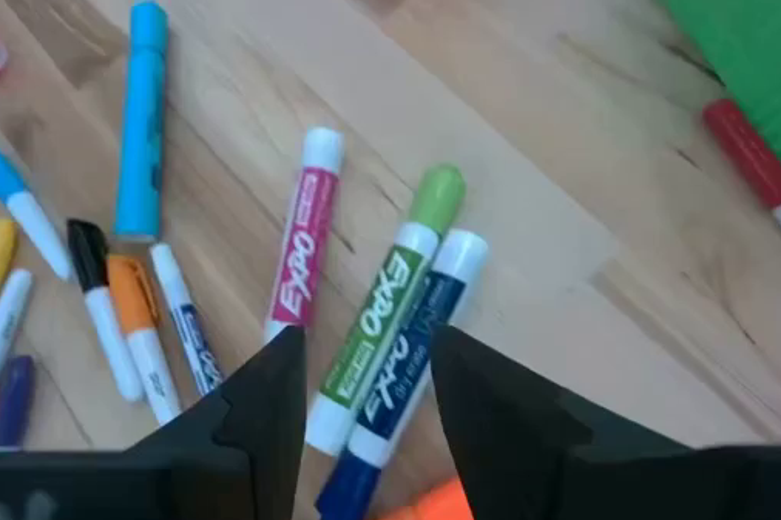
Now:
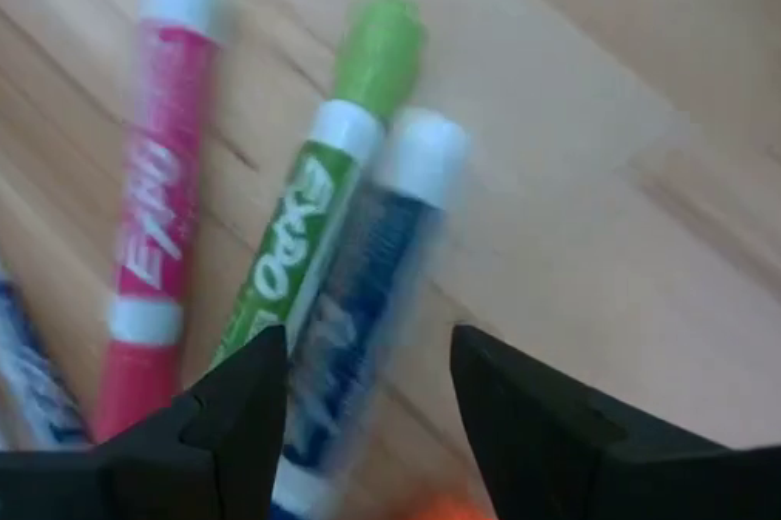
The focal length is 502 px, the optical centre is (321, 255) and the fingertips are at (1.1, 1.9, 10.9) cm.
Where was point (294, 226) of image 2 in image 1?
[386, 293]
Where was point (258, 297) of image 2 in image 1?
[363, 333]
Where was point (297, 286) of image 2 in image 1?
[386, 328]
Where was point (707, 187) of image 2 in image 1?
[639, 290]
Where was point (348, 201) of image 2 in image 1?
[417, 280]
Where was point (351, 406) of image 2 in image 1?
[402, 393]
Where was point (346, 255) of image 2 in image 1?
[413, 310]
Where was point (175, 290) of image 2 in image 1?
[306, 319]
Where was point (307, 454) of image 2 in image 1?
[374, 422]
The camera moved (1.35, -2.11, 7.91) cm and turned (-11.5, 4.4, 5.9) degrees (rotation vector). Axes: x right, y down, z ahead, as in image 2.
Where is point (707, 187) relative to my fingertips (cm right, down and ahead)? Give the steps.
In image 1: (639, 290)
Lens distortion: small
Without the rotation = (639, 290) rotated by (11.5, -4.4, -5.9) degrees = (588, 160)
Disparity in x = 588 - 707 = -119 px
Pixels from centre = 588 - 321 = 267 px
Depth = (focal length * move right - pixels from centre * move ahead) / disparity = (502 * 1.35 - 267 * 7.91) / (-119) = (677.7 - 2111.97) / (-119) = -1434.27 / (-119) = 12.1 cm
Right of the camera ~ 9.5 cm
Down from the camera ~ -1.7 cm
From the fingertips = (right, down, depth) - fingertips = (9.5, -1.7, 12.1) - (1.1, 1.9, 10.9) = (8.4, -3.6, 1.2) cm
Would the fingertips close on that exact spot? no
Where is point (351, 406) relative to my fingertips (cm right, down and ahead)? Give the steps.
In image 1: (402, 393)
Lens distortion: small
Without the rotation = (402, 393) rotated by (11.5, -4.4, -5.9) degrees = (369, 282)
Disparity in y = 282 - 406 = -124 px
Pixels from centre = 282 - 255 = 27 px
Depth = (focal length * move down - pixels from centre * move ahead) / disparity = (502 * (-2.11) - 27 * 7.91) / (-124) = (-1059.22 - 213.57) / (-124) = -1272.79 / (-124) = 10.3 cm
Right of the camera = (x - centre x) * depth / focal length = (351 - 321) * 10.3 / 502 = 0.6 cm
Down from the camera = (y - centre y) * depth / focal length = (406 - 255) * 10.3 / 502 = 3.1 cm
From the fingertips = (right, down, depth) - fingertips = (0.6, 3.1, 10.3) - (1.1, 1.9, 10.9) = (-0.5, 1.2, -0.6) cm
Would the fingertips close on that exact spot? yes
